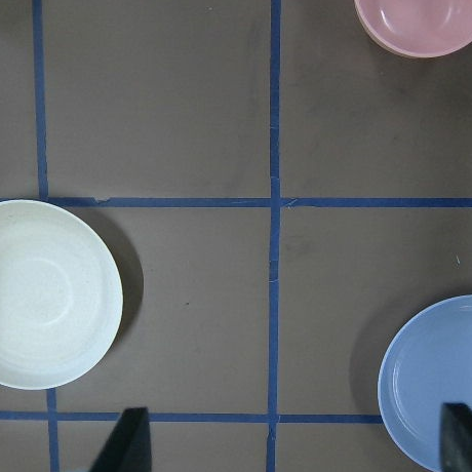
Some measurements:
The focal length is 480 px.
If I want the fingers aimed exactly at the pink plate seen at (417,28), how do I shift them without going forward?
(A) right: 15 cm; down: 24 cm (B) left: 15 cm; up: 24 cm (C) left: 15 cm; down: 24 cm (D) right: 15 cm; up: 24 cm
(D) right: 15 cm; up: 24 cm

